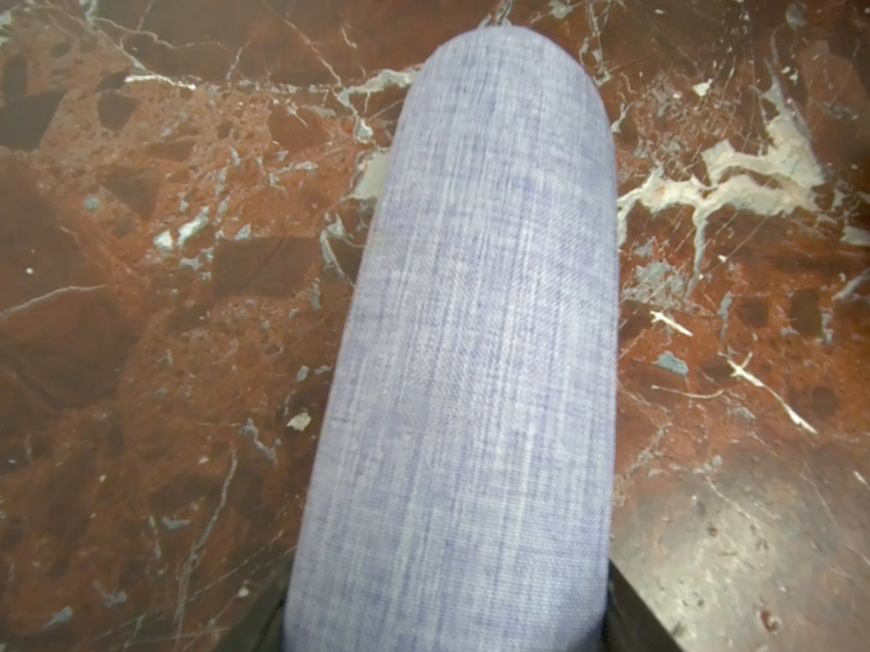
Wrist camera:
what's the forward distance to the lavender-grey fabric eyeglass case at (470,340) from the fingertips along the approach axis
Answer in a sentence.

The forward distance from the fingertips along the gripper's axis to the lavender-grey fabric eyeglass case at (470,340) is 0.7 centimeters.

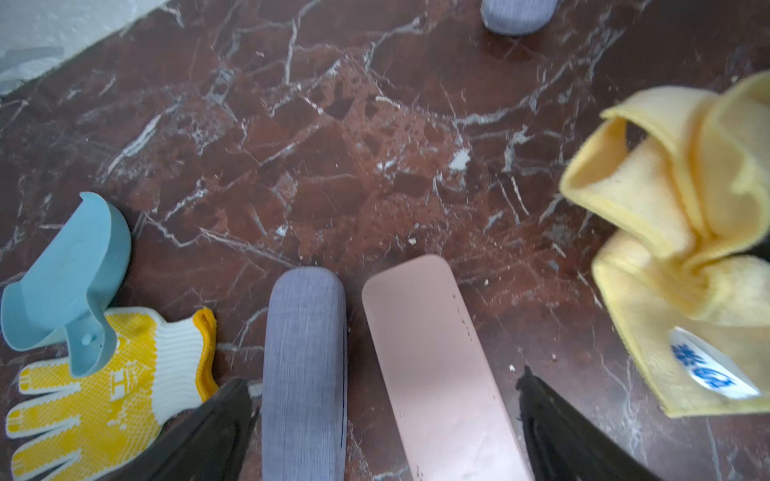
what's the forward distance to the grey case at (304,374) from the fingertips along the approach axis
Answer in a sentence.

The forward distance from the fingertips along the gripper's axis to the grey case at (304,374) is 6.3 centimeters.

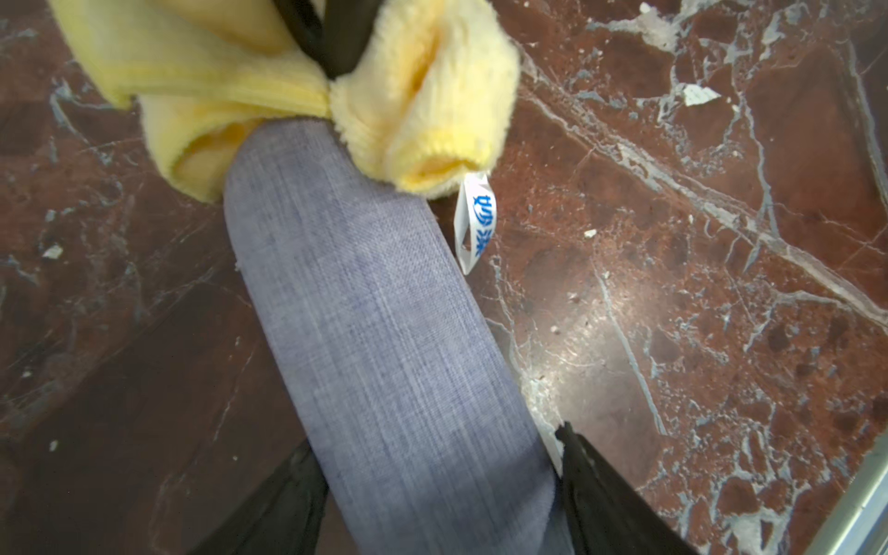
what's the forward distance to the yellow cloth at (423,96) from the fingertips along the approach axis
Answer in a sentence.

The forward distance from the fingertips along the gripper's axis to the yellow cloth at (423,96) is 1.1 centimeters.

